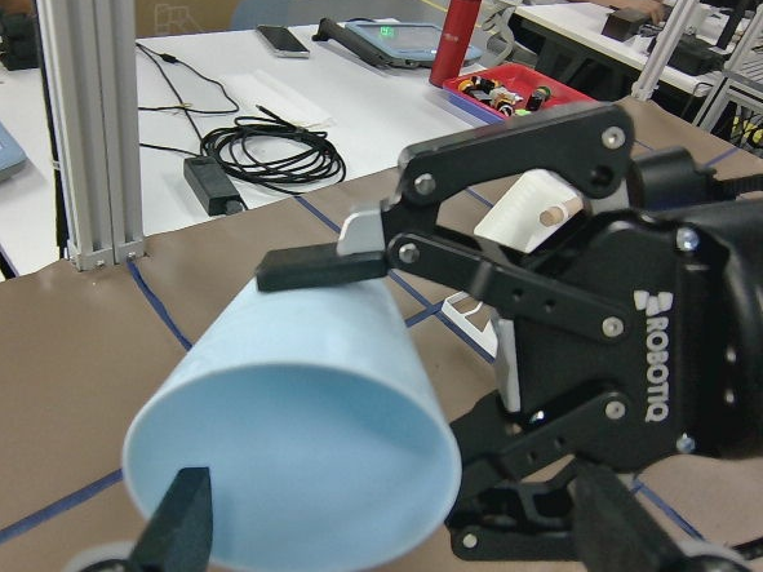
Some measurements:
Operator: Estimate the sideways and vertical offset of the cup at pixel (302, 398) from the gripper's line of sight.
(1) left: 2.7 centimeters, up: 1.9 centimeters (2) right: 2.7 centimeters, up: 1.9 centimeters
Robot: (1)
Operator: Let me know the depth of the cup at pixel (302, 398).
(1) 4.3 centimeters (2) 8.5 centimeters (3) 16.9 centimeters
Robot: (3)
